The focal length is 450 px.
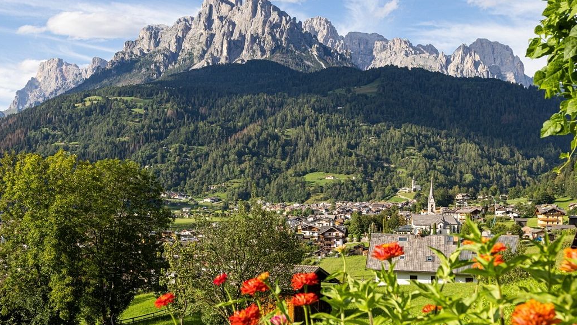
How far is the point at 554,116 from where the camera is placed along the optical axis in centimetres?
389

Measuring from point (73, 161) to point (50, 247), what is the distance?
5.33m

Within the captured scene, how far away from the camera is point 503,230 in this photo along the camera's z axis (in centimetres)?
7348

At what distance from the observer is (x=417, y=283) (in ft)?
7.63

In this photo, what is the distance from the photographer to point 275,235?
1958 centimetres

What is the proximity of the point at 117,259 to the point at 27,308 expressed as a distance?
5.09 m

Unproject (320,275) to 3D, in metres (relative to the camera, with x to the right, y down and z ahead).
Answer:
(1.87, 6.62, 26.29)

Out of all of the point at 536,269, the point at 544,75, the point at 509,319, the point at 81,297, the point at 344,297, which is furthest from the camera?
the point at 81,297

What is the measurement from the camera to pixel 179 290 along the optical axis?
53.5 feet

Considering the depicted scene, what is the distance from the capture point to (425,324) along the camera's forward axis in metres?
2.20

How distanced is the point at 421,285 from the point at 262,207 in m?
18.8

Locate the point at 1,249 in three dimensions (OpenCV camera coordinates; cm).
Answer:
(-1568, 477, 2457)

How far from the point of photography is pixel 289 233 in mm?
20725

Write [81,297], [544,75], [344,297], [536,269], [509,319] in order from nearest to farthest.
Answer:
[536,269], [344,297], [544,75], [509,319], [81,297]

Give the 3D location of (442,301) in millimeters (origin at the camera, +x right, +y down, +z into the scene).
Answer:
(764, 687, 2229)

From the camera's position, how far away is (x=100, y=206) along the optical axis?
1022 inches

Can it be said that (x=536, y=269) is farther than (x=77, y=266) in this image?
No

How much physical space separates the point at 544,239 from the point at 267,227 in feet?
58.8

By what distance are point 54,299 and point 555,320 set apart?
2552cm

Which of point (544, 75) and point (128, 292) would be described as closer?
point (544, 75)

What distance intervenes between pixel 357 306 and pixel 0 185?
28.5 meters

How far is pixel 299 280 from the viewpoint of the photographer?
3.40m
